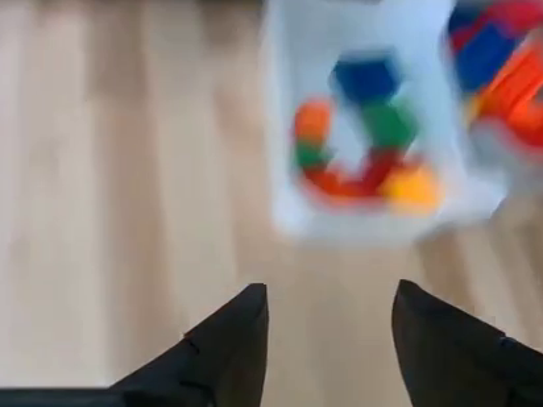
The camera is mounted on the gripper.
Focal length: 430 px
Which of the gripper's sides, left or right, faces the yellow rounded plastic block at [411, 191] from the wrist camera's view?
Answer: right
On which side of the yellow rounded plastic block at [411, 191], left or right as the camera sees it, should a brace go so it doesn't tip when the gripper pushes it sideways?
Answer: right
